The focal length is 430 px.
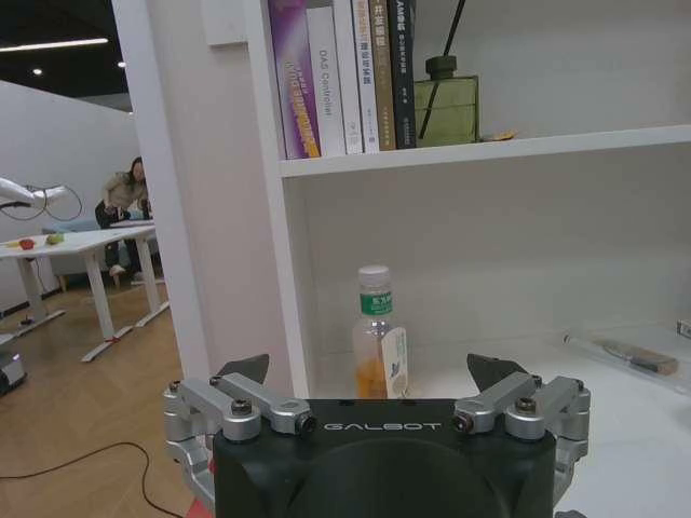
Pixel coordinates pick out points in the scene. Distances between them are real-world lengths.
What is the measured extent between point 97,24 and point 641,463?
707.9cm

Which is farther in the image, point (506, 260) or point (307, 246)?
point (506, 260)

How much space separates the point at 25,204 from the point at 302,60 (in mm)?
2653

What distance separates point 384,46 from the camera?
19.26 inches

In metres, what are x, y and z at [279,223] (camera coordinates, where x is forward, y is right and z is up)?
(0.482, -0.077, 0.047)

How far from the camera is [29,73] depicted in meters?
5.334

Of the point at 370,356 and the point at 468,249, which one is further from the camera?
the point at 468,249

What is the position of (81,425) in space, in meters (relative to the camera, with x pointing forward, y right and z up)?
(2.004, -1.265, -0.764)

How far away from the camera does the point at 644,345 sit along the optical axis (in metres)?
0.701

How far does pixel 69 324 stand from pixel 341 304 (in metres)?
3.569

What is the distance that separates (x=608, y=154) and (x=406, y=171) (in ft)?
1.099

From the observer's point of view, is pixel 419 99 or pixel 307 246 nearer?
pixel 419 99

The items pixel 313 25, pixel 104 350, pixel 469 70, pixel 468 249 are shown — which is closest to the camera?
pixel 313 25

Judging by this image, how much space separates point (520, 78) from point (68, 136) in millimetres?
5463

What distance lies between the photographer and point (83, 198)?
4843 mm

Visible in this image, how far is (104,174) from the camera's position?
518.7 cm

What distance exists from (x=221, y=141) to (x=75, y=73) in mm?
6342

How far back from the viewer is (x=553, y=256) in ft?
2.430

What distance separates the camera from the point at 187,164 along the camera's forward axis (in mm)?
707

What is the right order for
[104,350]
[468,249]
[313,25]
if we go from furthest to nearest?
[104,350] → [468,249] → [313,25]

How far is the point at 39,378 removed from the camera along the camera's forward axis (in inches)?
99.96

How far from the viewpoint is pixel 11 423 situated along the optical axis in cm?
208.1

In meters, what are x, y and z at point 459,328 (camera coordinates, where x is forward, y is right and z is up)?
(0.771, 0.203, -0.115)
